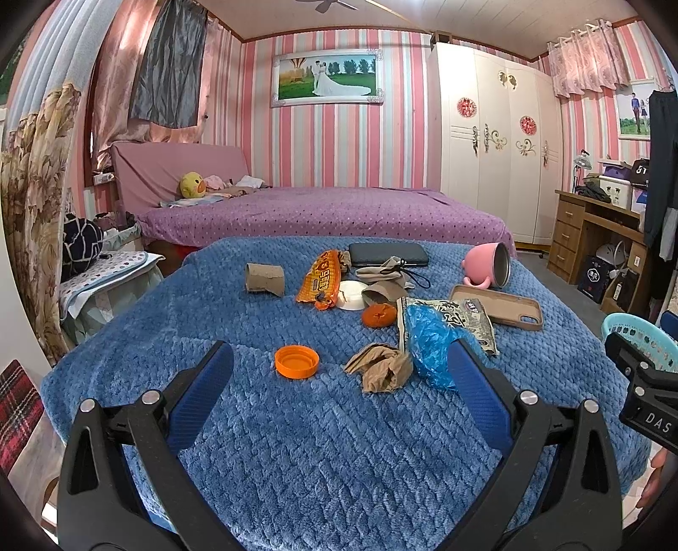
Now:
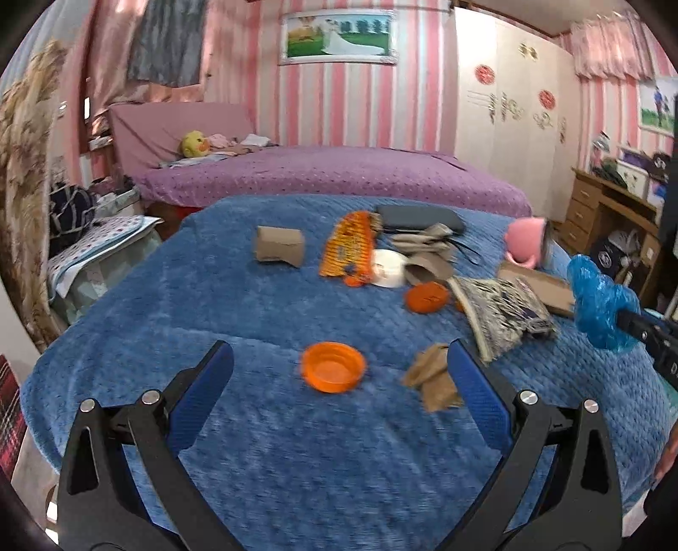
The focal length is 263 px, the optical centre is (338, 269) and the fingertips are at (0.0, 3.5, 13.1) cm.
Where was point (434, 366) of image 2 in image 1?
[366, 358]
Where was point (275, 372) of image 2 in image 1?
[255, 366]
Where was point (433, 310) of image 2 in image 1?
[383, 325]
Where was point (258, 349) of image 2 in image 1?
[244, 351]
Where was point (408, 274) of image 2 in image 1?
[367, 299]
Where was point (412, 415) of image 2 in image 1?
[355, 397]
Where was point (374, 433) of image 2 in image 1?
[324, 408]
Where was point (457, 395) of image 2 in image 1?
[389, 381]
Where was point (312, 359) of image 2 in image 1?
[282, 357]
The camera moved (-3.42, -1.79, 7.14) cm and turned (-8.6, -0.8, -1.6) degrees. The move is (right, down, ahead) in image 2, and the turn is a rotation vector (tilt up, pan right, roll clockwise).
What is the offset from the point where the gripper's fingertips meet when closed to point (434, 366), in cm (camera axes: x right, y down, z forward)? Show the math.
Same point in image 1: (366, 358)
Lens distortion: too large to triangulate
Depth ≈ 14.7 cm
Right of the camera ≈ 5.9 cm
Down from the camera ≈ 6.0 cm
From the fingertips = (right, down, depth) - fingertips = (5.9, 6.0, 14.7) - (0.0, 3.5, 13.1) = (5.9, 2.5, 1.6) cm
Would closing now pinch that exact spot? no
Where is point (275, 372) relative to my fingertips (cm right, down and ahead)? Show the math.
Same point in image 1: (255, 366)
Lens distortion: small
With the camera's turn undone = (255, 366) rotated by (8.6, 0.8, 1.6) degrees = (260, 321)
Parallax in y = 321 - 372 = -51 px
Pixels from centre = 321 - 269 = 52 px
Depth = (focal length * move down - pixels from centre * move ahead) / parallax = (263 * (-1.79) - 52 * 7.14) / (-51) = (-470.77 - 371.28) / (-51) = -842.05 / (-51) = 16.5 cm
Right of the camera ≈ -4.3 cm
Down from the camera ≈ 7.0 cm
From the fingertips = (right, down, depth) - fingertips = (-4.3, 7.0, 16.5) - (0.0, 3.5, 13.1) = (-4.3, 3.5, 3.4) cm
Would closing now pinch that exact spot? no
